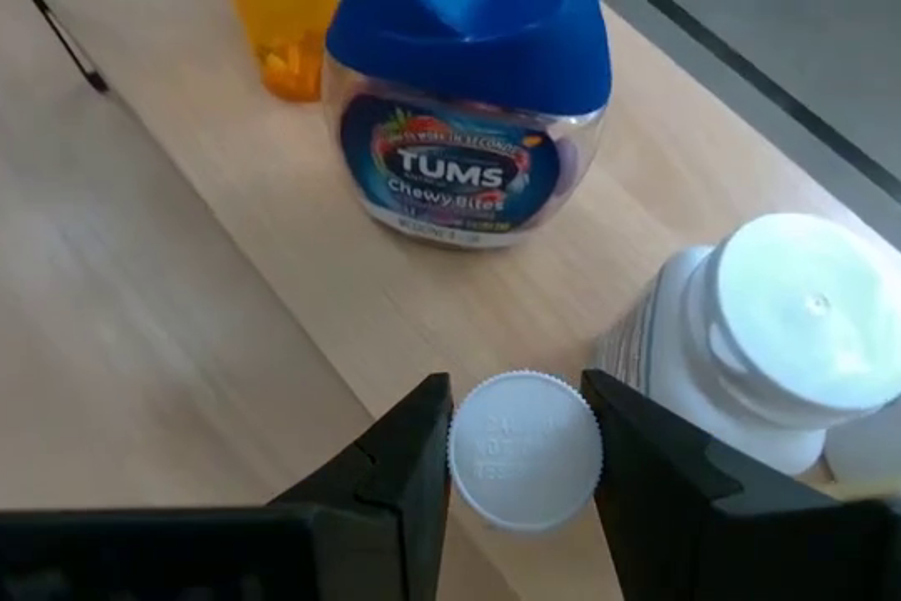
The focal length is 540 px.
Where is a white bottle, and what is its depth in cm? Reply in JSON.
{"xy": [766, 341], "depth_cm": 9.5}
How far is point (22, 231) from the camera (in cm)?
21.4
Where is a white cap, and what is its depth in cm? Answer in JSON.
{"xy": [524, 434], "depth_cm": 9.0}
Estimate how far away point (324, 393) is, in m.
0.202
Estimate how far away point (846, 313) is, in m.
0.096
